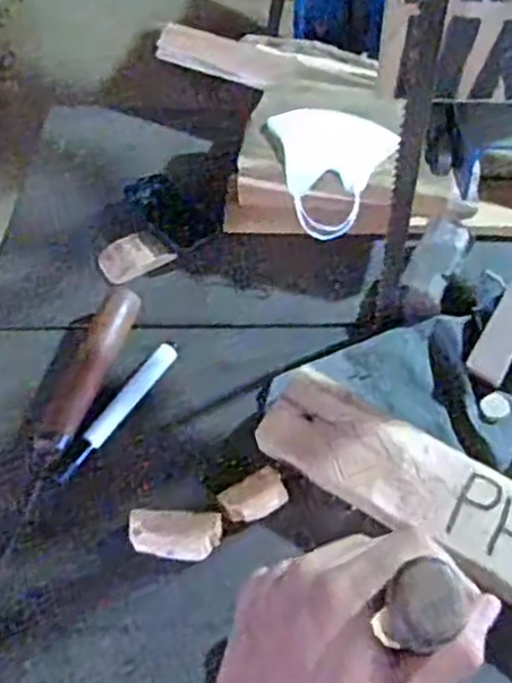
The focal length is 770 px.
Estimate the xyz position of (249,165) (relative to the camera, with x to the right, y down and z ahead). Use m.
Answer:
(-0.006, -0.166, 0.713)

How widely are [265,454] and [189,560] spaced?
0.09 m

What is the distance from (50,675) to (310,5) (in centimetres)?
70.4

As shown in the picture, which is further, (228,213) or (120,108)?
(120,108)

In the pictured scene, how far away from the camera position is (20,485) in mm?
609

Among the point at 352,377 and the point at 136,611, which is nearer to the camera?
the point at 136,611

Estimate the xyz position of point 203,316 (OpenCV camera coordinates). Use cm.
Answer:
(-4.6, -2.5, 69.8)

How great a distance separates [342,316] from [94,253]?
9.65 inches

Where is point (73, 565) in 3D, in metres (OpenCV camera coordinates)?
(-0.122, 0.148, 0.580)

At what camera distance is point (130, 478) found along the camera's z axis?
0.61 metres

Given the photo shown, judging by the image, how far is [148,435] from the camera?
24.81 inches

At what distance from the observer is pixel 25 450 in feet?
2.05

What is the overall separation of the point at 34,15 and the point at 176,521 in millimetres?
1893

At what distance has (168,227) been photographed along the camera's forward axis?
75.1 cm

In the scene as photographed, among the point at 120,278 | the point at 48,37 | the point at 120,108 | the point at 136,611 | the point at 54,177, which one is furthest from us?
the point at 48,37

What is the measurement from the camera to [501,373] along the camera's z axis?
0.65 meters

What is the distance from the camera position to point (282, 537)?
1.919 ft

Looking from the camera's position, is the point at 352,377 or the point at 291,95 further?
the point at 291,95

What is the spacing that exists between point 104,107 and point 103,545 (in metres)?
0.53

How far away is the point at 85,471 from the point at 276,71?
0.45 m

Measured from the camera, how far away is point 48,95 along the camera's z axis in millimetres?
1990

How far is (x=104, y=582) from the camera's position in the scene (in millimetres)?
575

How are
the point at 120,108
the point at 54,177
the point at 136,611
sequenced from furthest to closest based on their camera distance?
the point at 120,108
the point at 54,177
the point at 136,611
